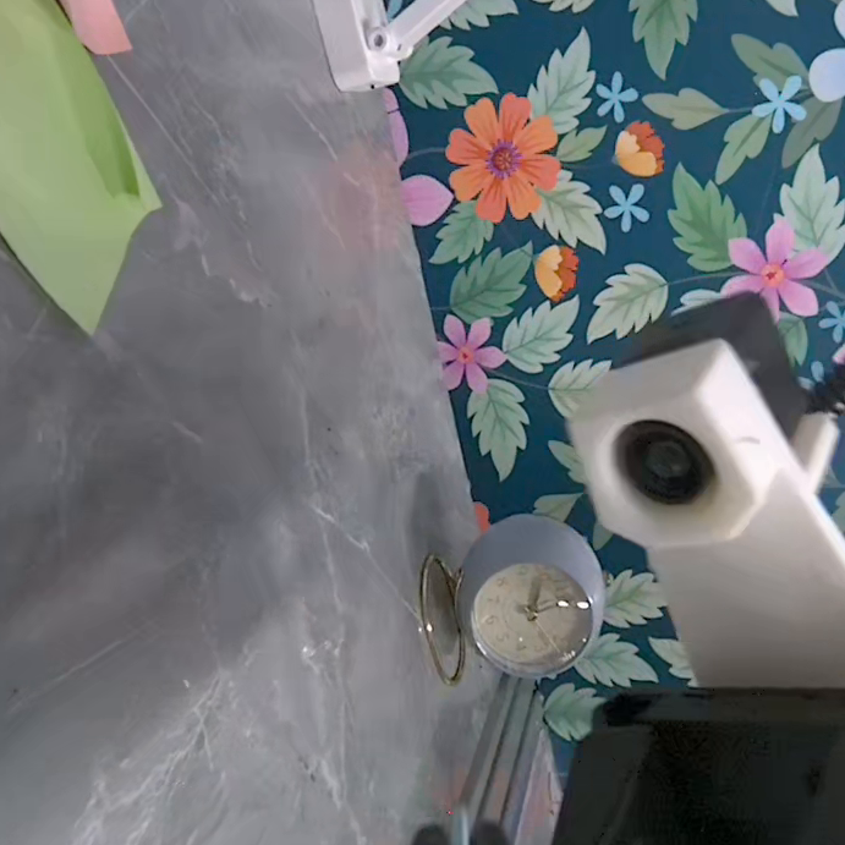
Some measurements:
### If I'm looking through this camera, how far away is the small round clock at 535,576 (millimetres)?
466mm from the camera.

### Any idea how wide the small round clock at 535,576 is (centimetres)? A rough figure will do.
Around 8cm, I'd say.

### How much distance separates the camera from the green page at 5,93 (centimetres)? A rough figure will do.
Close to 22cm.

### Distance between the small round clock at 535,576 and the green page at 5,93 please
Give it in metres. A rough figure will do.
Close to 0.34m.

